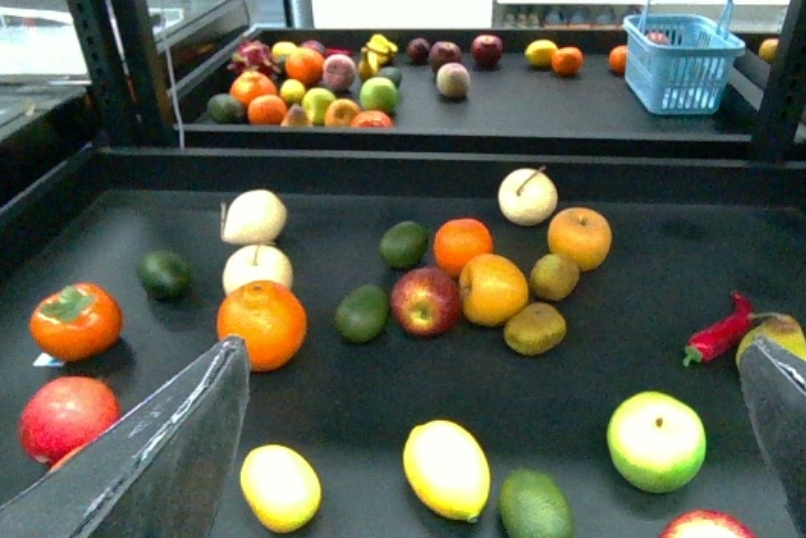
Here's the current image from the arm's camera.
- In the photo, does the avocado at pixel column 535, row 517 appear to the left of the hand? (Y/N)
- N
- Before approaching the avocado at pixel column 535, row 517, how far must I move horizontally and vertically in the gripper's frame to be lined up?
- 6.7 cm right, then 37.3 cm down
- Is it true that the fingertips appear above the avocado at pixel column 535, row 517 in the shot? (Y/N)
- Y
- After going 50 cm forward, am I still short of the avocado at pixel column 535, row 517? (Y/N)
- N
